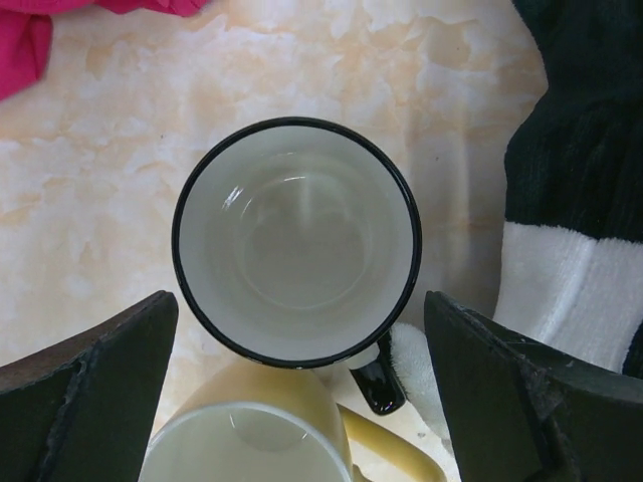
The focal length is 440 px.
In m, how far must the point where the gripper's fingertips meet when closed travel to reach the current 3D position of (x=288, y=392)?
0.042

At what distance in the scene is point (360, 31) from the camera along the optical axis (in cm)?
24.7

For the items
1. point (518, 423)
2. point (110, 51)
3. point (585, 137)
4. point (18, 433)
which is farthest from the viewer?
point (110, 51)

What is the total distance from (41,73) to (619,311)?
304 mm

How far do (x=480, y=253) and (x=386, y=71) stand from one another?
0.116 meters

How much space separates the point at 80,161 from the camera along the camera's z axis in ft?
0.811

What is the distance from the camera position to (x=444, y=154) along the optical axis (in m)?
0.248

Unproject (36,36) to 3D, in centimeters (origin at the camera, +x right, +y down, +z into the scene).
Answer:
(-16.2, -11.6, 23.5)

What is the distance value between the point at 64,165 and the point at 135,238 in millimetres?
61

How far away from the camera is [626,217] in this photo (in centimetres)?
14.5

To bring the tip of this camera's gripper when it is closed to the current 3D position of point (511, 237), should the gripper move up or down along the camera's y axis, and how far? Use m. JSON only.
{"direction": "up", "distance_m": 0.021}

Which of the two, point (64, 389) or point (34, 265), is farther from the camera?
point (34, 265)

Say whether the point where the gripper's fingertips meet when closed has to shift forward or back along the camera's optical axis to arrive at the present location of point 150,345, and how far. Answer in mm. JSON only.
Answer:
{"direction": "back", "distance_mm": 30}

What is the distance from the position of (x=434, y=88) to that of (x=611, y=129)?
0.372 ft

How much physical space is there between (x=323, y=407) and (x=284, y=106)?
163 mm

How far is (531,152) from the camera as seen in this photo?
0.172 m

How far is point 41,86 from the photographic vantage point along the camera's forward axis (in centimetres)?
24.6

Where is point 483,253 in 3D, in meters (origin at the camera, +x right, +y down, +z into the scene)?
(0.091, 0.007, 0.249)

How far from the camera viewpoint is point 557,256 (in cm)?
16.2

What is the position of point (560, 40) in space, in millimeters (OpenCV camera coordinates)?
(95, -80, 177)

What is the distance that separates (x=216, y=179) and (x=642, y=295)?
0.145 metres

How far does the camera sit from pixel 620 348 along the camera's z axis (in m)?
0.139

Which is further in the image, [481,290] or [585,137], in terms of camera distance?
[481,290]

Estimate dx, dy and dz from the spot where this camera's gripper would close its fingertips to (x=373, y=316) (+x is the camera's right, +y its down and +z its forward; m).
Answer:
(0.027, 0.008, 0.011)

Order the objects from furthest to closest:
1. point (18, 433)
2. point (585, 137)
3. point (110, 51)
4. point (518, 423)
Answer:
point (110, 51)
point (585, 137)
point (518, 423)
point (18, 433)

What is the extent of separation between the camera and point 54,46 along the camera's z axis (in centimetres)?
24.6
